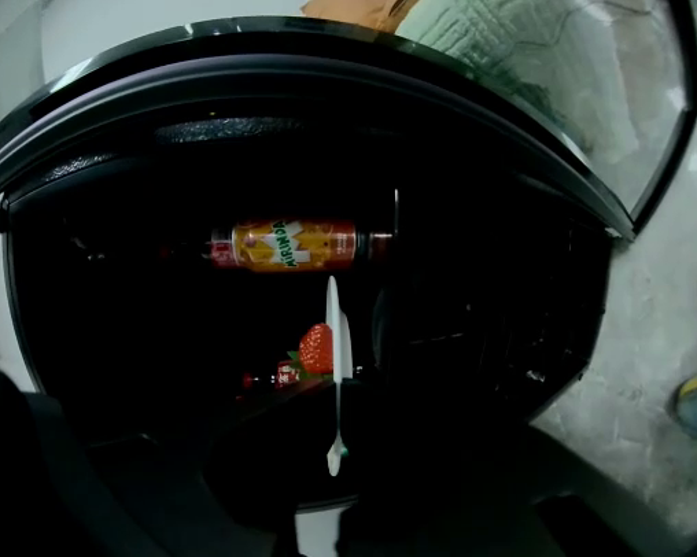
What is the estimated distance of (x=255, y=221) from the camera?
0.18 meters

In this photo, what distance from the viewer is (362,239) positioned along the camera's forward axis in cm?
20.0

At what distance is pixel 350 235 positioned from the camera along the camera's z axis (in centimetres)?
19.5

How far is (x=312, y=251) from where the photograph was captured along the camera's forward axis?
0.622ft

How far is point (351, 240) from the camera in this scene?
0.20 metres

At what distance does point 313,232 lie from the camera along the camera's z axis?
18.6 centimetres

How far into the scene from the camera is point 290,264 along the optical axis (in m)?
0.19
